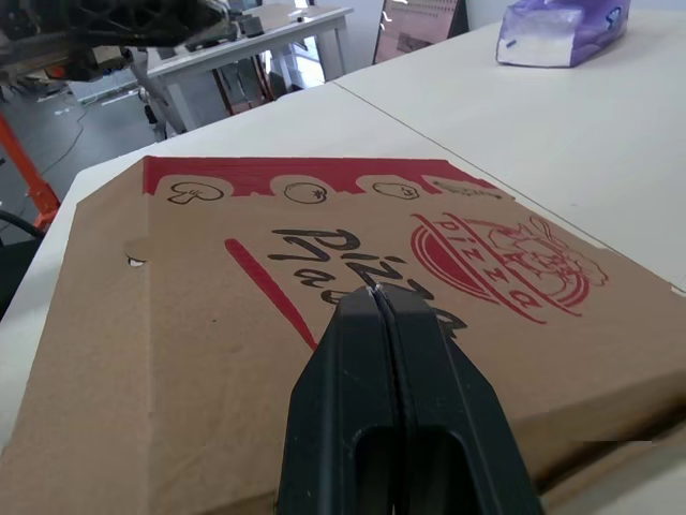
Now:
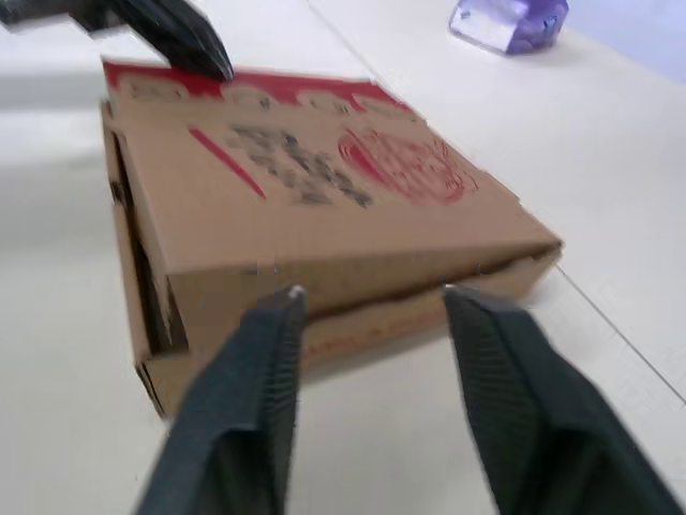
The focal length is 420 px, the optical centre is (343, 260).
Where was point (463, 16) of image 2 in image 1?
[509, 46]
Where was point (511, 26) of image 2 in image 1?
[568, 36]
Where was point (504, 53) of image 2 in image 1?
[568, 67]
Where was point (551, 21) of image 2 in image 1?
[615, 14]
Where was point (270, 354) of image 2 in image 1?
on the gripper
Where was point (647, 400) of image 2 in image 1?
out of view
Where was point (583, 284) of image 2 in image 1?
out of view
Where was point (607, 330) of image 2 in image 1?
out of view
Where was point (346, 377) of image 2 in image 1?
out of view
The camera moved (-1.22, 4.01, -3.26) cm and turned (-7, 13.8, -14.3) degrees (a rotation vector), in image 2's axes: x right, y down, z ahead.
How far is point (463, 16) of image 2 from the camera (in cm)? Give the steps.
Match in image 1: (509, 46)
Lens distortion: small
Without the rotation = (509, 46) rotated by (7, -13.8, 14.3) degrees = (460, 34)
Disparity in y = 34 − 16 = 18 px
Pixels from centre = 34 − 260 = -226 px
Depth = (focal length × move down − pixels from centre × move ahead) / disparity = (420 × 4.01 − (-226) × (-3.26)) / 18 = (1684.2 − 736.76) / 18 = 947.44 / 18 = 52.6 cm
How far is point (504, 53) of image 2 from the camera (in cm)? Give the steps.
Match in image 1: (568, 67)
Lens distortion: small
Without the rotation = (568, 67) rotated by (7, -13.8, 14.3) degrees = (503, 74)
Disparity in y = 74 − 53 = 21 px
Pixels from centre = 74 − 260 = -186 px
Depth = (focal length × move down − pixels from centre × move ahead) / disparity = (420 × 4.01 − (-186) × (-3.26)) / 21 = (1684.2 − 606.36) / 21 = 1077.84 / 21 = 51.3 cm
